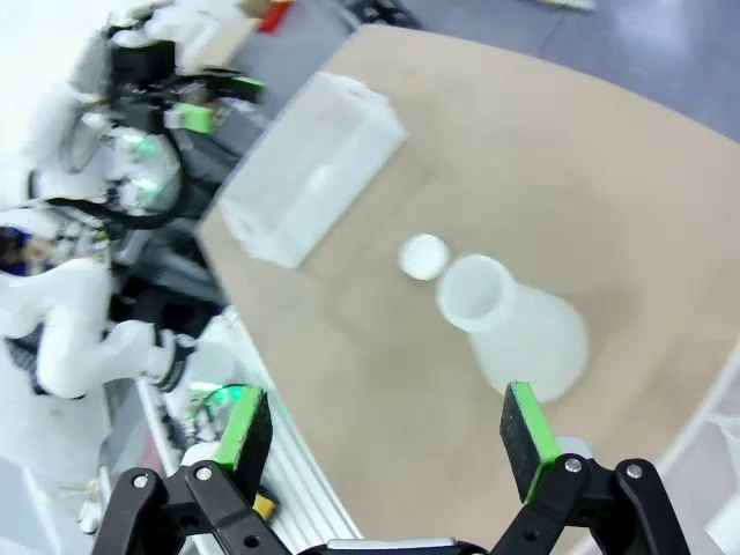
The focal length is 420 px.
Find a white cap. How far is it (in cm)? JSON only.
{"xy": [424, 253], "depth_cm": 48.4}
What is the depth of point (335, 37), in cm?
267.1
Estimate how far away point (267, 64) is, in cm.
315.5
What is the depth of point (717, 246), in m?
0.297
